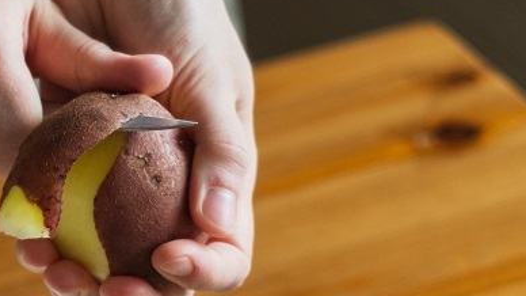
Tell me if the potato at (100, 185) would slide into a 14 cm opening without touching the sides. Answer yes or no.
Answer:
Yes.
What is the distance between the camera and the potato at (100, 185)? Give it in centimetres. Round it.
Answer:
62 cm.
